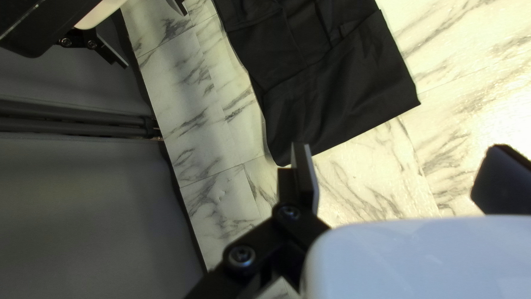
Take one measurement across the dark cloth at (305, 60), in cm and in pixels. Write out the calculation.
Actual span ≈ 25.9 cm
Opposite edges: (251, 81), (389, 30)
Span in the image = sqrt((389 - 251)^2 + (81 - 30)^2) = 147 px
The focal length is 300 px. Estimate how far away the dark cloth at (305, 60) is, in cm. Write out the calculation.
Depth = focal length * actual span / span in the image = 300 * 25.9 / 147 = 52.9 cm
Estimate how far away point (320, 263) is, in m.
0.07
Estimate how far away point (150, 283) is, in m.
0.51
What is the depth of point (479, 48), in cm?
48.1
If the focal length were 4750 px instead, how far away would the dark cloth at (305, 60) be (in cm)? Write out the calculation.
Depth = focal length * actual span / span in the image = 4750 * 25.9 / 147 = 836.9 cm
